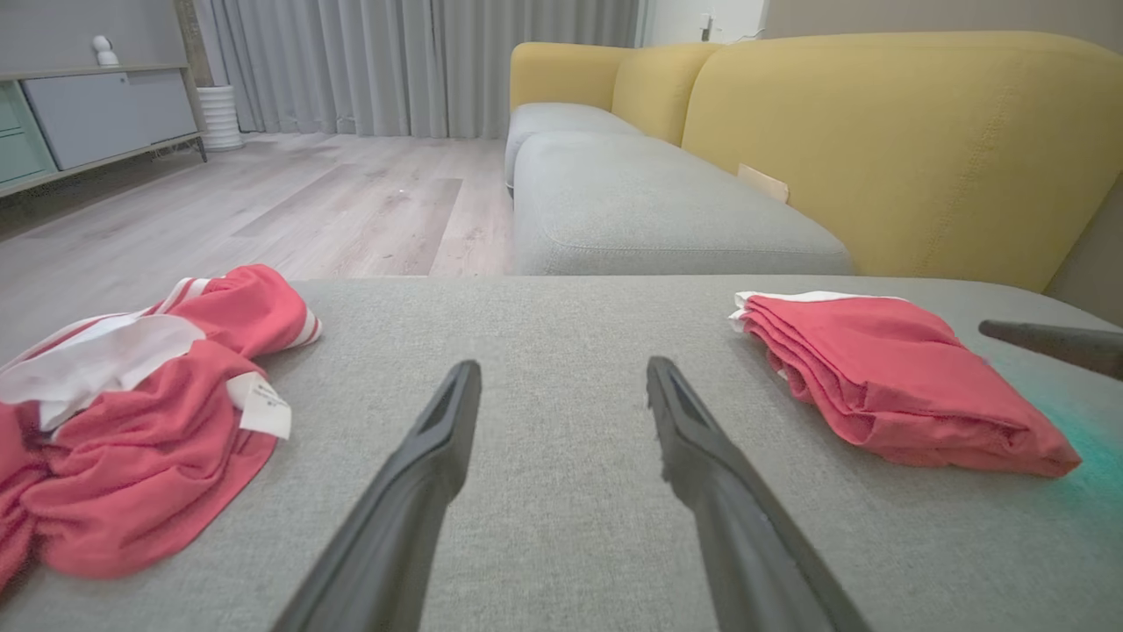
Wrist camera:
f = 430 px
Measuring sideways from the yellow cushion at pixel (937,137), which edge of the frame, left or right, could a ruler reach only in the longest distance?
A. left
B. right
A

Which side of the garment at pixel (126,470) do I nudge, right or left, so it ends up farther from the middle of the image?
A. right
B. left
A

